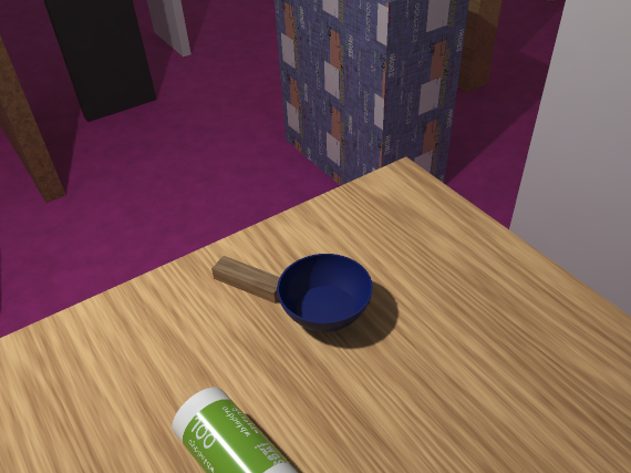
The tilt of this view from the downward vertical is 48 degrees.
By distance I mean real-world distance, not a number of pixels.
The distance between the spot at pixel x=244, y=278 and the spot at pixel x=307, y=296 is 0.066 metres.
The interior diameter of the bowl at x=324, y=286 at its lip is 0.086 metres.
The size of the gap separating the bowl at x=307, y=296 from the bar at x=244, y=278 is 0.010 metres.
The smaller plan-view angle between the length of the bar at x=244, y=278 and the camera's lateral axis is 29 degrees.
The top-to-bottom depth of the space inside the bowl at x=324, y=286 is 0.030 metres.
